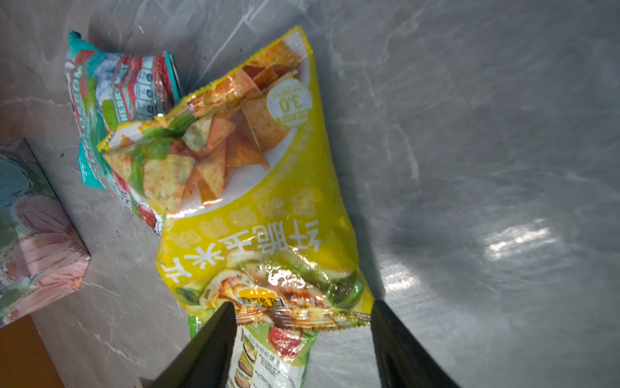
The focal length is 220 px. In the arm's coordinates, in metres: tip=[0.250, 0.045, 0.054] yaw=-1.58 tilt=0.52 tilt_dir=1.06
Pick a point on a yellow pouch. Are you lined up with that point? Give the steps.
Yellow pouch: pixel (227, 163)
Where the gripper would land: (315, 296)
Error right in the image ≈ -0.035 m
Error up in the image ≈ 0.060 m
Image right, in the arm's axes = (cos(yaw), sin(yaw)) = (cos(-1.58), sin(-1.58)) = (-0.009, -1.000)
Image up, in the arm's axes = (-sin(yaw), cos(yaw)) = (1.000, -0.009)
Move = error right · image right + error up · image up = -0.035 · (-0.009, -1.000) + 0.060 · (1.000, -0.009) = (0.060, 0.034) m
Goal = tip + move = (0.250, 0.045) + (0.060, 0.034) = (0.310, 0.079) m
Distance to move = √(0.060² + 0.034²) = 0.069 m
Lined up (within 0.02 m)? 0.069 ≥ 0.02, so no
